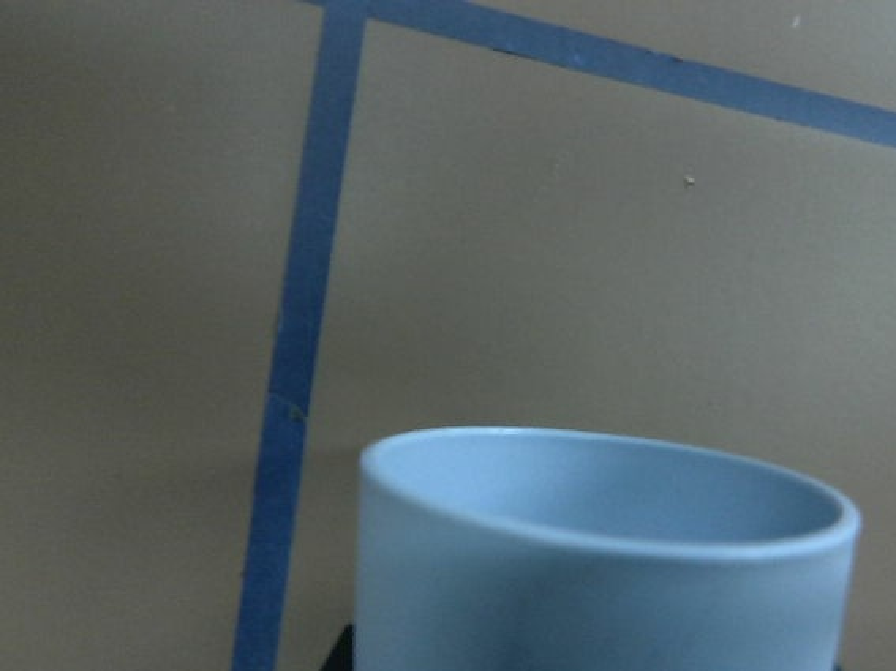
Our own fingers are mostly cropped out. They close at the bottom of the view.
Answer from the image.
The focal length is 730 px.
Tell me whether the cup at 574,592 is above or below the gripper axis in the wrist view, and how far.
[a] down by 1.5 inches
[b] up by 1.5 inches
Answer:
[b]
